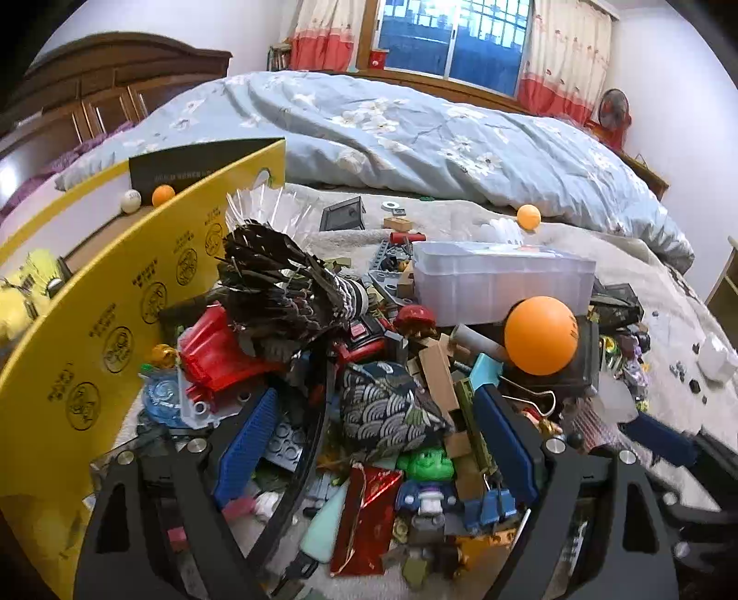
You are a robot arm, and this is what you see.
Input: Order point (x=298, y=316) and point (x=420, y=370) by distance to the camera: which is closest?
Output: point (x=298, y=316)
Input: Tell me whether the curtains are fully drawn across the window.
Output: No, they're open.
Input: What is the Euclidean distance between point (x=351, y=208) and the big orange ball at (x=541, y=335) (m)? Leave out the unit.
Output: 0.27
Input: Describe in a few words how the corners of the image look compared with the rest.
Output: Darkened, with black vignetting
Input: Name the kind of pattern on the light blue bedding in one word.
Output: Floral
